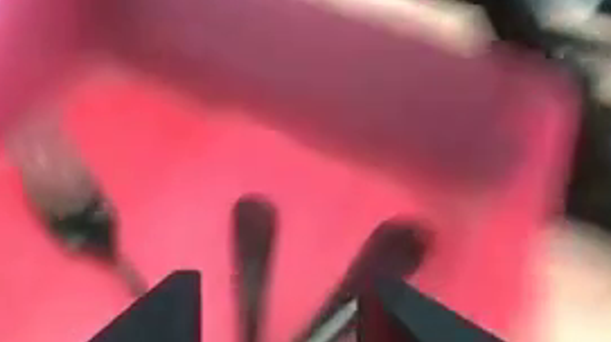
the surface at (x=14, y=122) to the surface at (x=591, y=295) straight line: 0.215 m.
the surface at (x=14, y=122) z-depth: 0.258 m.
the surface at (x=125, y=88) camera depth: 0.298 m.
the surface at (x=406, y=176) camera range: 0.285 m.
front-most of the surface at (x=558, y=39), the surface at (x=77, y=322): The surface at (x=77, y=322).
